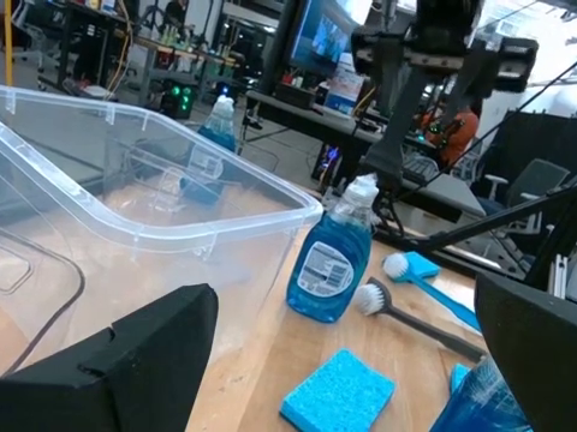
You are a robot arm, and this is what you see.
[INFO] measured depth of pixel x=65, y=215: 21.8 cm
[INFO] measured depth of pixel x=345, y=258: 40.4 cm
[INFO] measured depth of pixel x=165, y=107: 418.2 cm
[INFO] measured depth of pixel x=311, y=130: 125.5 cm
